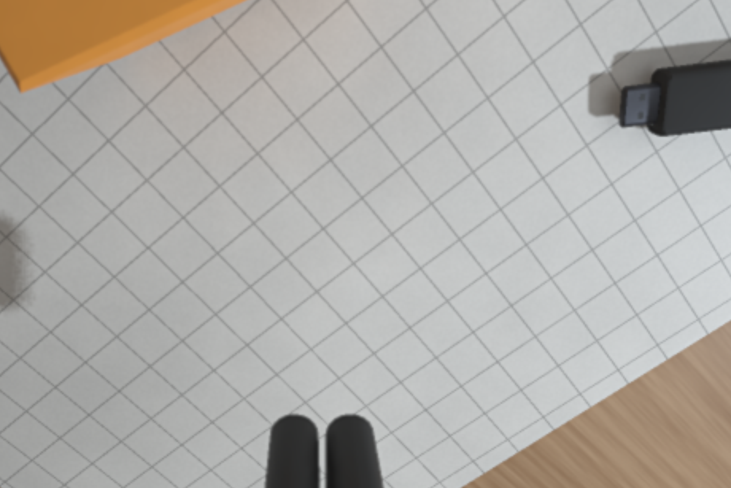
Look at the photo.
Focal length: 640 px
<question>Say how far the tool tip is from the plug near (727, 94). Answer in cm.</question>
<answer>10.6</answer>
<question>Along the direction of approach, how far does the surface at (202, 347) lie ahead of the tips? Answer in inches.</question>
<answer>1.8</answer>
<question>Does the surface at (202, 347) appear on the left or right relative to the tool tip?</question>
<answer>left</answer>
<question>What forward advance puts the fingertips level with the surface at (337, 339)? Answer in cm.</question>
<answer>4.7</answer>
